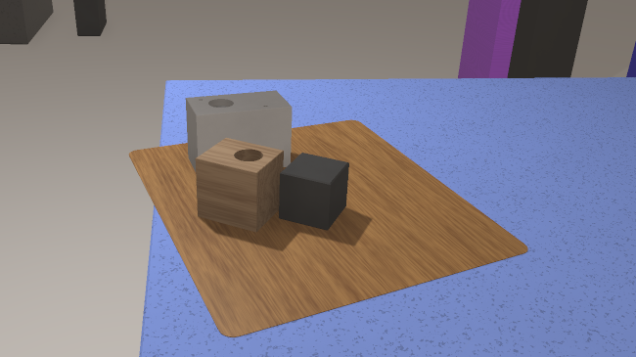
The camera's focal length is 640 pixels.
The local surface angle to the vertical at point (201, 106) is 90 deg.
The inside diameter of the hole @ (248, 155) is 2.8 cm.
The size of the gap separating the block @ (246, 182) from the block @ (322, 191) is 0.8 cm.
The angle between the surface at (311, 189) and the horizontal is 90 deg.
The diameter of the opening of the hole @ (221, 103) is 2.8 cm.
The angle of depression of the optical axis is 27 deg.
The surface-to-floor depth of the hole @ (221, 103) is 0.8 cm.
